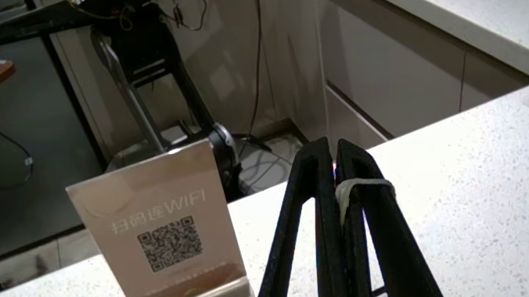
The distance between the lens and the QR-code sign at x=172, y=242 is 405 mm.
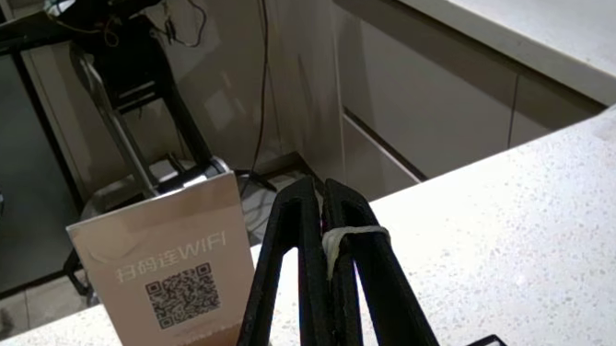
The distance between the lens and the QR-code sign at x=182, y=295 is 403 mm.
